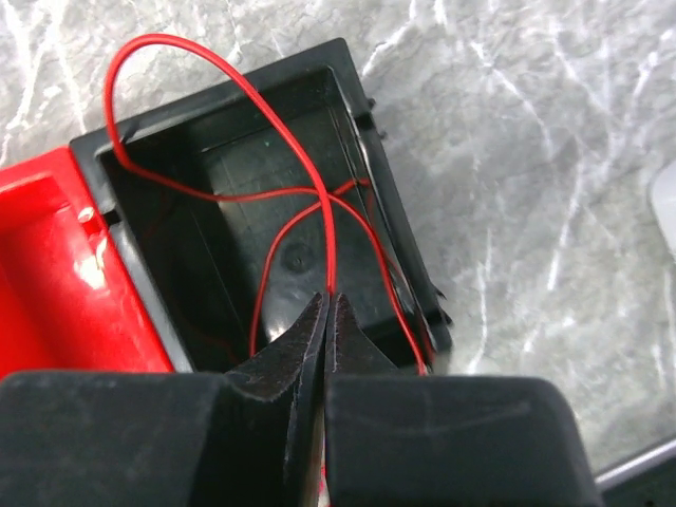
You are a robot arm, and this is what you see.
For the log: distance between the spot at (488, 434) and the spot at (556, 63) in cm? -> 27.3
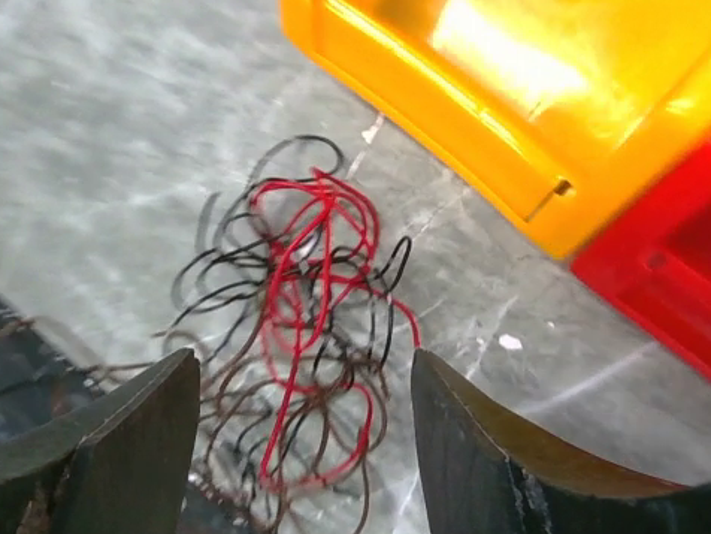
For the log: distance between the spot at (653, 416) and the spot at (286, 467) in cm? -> 14.5
